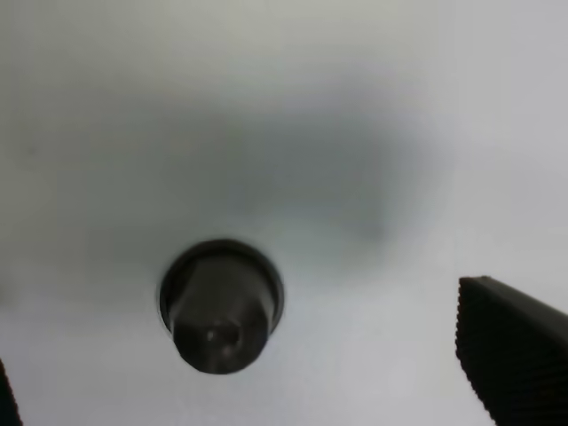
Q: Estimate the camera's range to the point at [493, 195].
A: 169 millimetres
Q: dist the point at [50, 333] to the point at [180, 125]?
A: 74 millimetres
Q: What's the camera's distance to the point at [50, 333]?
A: 165 millimetres
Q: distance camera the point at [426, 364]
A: 177 millimetres
